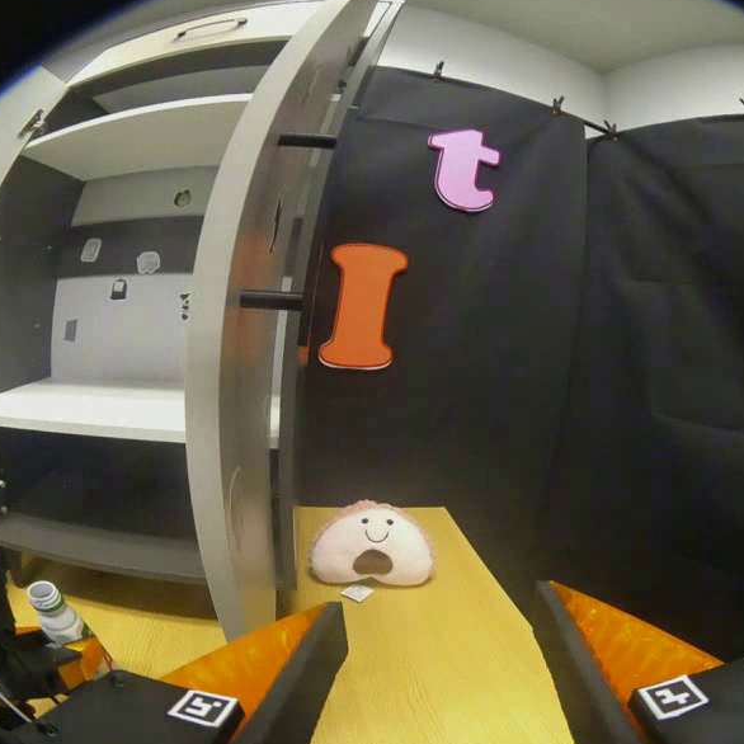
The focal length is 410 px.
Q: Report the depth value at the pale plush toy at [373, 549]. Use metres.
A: It's roughly 0.649 metres from the lens.
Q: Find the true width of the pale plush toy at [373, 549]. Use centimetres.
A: 20.3 centimetres
